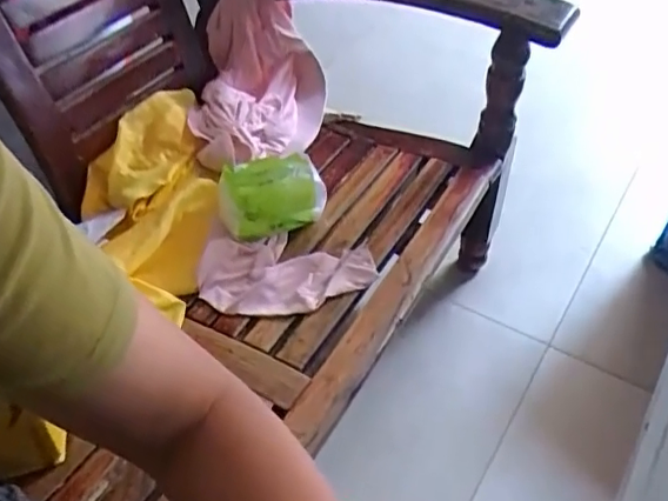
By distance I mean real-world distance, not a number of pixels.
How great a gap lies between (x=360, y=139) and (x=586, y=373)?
0.54 metres

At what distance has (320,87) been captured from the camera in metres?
1.21

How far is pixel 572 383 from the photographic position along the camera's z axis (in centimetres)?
110.5

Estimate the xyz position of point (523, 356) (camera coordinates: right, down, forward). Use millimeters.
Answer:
(336, 188, 1163)

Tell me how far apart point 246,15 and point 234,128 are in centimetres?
24.1

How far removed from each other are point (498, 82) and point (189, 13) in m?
0.56

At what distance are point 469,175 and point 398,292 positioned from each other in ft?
0.86

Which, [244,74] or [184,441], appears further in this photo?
[244,74]

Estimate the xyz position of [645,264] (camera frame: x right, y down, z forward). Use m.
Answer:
(0.603, 0.026, 1.276)

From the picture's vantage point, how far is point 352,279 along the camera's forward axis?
0.84 metres

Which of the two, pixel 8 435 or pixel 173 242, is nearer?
pixel 8 435

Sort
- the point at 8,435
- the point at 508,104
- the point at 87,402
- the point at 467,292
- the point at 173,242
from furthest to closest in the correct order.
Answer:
1. the point at 467,292
2. the point at 508,104
3. the point at 173,242
4. the point at 8,435
5. the point at 87,402

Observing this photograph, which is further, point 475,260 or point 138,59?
point 475,260

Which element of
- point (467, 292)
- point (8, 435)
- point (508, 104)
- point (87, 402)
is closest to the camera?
point (87, 402)

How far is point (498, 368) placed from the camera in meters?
1.17

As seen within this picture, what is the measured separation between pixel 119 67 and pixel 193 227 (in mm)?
395

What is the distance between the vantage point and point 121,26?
41.45 inches

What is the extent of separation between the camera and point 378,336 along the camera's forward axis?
0.78 meters

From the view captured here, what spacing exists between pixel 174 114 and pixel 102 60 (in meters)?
0.20

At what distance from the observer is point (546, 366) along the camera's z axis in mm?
1145

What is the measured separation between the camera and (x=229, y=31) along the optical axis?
4.011ft

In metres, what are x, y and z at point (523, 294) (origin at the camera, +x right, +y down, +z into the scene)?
(0.347, 0.081, 1.202)

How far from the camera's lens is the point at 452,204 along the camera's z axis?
943mm
